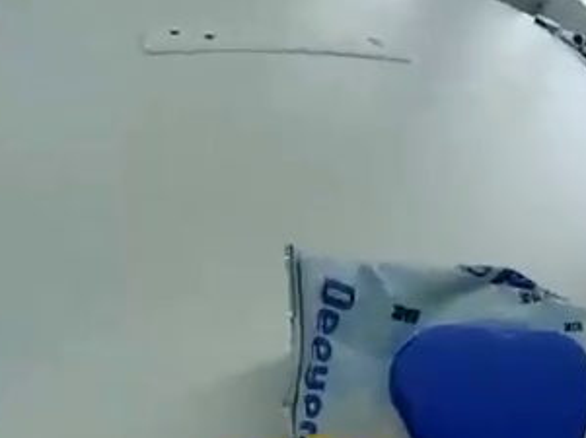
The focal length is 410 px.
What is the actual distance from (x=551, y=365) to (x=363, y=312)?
0.089m

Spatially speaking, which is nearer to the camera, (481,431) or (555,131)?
(481,431)

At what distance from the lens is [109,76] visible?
0.931 feet

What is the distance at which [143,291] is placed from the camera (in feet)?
0.596

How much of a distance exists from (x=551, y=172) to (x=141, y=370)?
42.5cm

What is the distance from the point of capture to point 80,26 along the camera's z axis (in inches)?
13.09

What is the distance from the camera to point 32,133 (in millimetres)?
228

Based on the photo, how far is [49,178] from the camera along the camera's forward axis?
8.24 inches

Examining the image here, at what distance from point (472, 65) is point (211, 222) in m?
0.474

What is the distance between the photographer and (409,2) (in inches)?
25.55

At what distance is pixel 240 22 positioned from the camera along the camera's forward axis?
0.396 m

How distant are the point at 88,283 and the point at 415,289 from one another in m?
0.149

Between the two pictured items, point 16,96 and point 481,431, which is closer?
point 481,431

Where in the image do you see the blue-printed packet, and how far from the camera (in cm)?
(477,380), 14.1 cm

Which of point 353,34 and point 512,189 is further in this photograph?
point 353,34

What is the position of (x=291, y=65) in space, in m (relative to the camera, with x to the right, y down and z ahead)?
(-0.002, -0.140, 0.355)

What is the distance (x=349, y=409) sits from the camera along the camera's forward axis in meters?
0.136

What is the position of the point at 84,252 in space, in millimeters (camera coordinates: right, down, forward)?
(-104, 15, 186)
